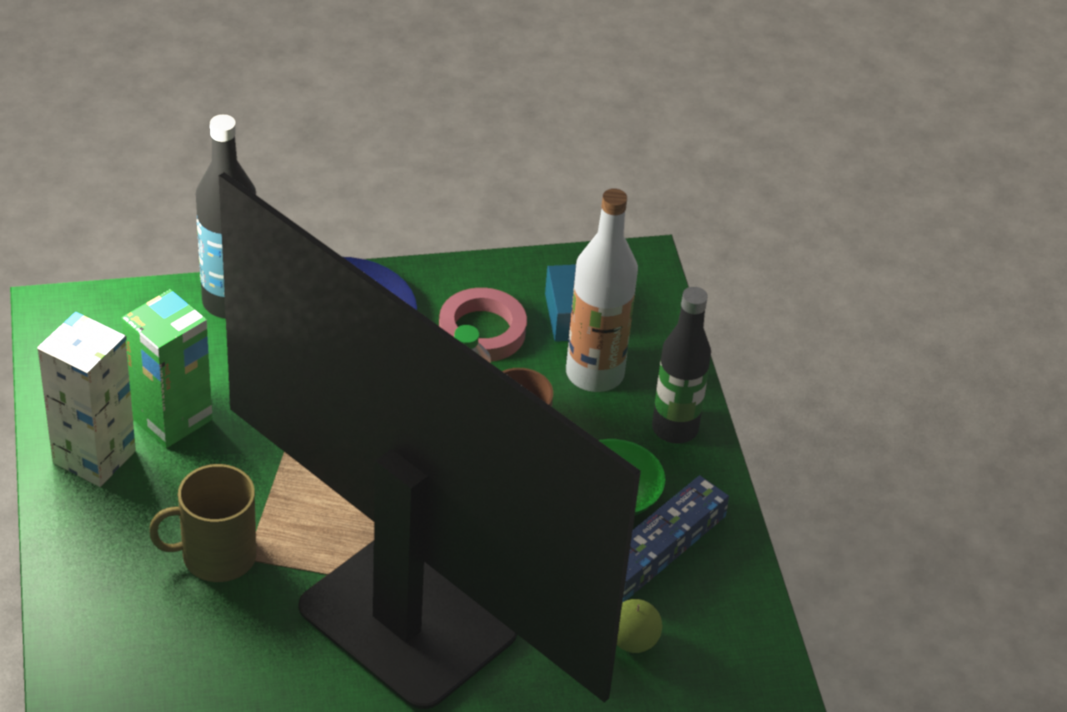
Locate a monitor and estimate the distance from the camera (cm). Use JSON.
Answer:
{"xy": [423, 471], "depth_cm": 250.1}

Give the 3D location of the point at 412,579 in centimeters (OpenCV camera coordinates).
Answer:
(-13.5, 24.9, 260.1)

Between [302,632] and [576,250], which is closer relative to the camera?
[302,632]

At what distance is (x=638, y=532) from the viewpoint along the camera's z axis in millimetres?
2778

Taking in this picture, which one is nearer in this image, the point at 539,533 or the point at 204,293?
the point at 539,533

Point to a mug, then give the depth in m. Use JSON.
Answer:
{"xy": [213, 523], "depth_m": 2.659}

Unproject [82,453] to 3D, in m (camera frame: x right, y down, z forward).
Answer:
(-0.542, 0.117, 2.801)

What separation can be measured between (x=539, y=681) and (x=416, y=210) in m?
1.914

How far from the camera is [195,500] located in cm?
274.1

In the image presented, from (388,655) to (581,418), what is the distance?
45.5cm

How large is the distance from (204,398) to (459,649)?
0.475 metres

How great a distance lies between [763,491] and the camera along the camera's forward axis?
4.000m

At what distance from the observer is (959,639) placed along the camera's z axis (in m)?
3.800

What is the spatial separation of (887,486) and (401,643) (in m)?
1.553

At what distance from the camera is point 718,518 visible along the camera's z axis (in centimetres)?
284.0

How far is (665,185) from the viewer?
454.3 cm

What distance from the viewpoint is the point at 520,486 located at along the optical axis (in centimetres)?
237.8

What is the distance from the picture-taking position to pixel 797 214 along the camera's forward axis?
450.6 cm

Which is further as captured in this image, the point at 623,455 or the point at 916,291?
the point at 916,291
